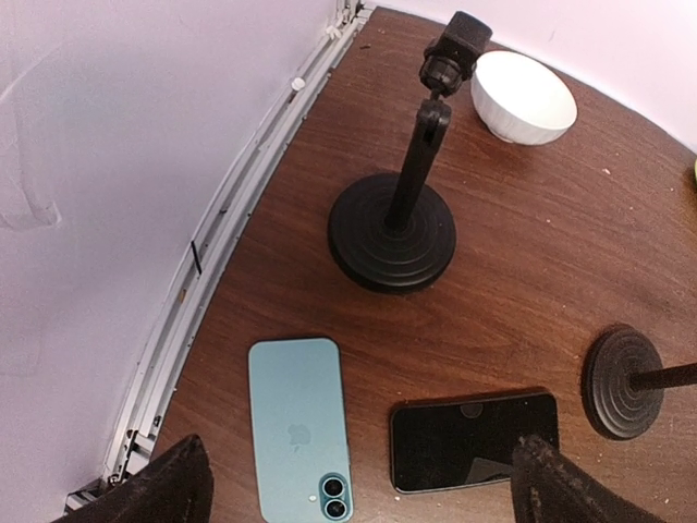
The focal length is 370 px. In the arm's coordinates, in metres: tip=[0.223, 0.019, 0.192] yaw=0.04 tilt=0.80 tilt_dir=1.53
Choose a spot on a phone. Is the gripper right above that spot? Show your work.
Phone: at (298, 420)
Spot straight below the gripper: (343, 428)
Error right in the image: about -0.034 m
Error up in the image: about 0.005 m
Image right, in the arm's axes = (cos(yaw), sin(yaw)) = (cos(0.04), sin(0.04)) = (0.999, 0.040)
Image up, in the arm's axes = (-sin(yaw), cos(yaw)) = (-0.040, 0.999)
Move = error right * image right + error up * image up = -0.034 * (0.999, 0.040) + 0.005 * (-0.040, 0.999) = (-0.034, 0.004) m
Goal = tip + move = (0.223, 0.019) + (-0.034, 0.004) = (0.189, 0.023) m
Length of the move = sqrt((-0.034)^2 + 0.004^2) = 0.034 m
Lined up (within 0.02 m)? 0.034 >= 0.02, so no
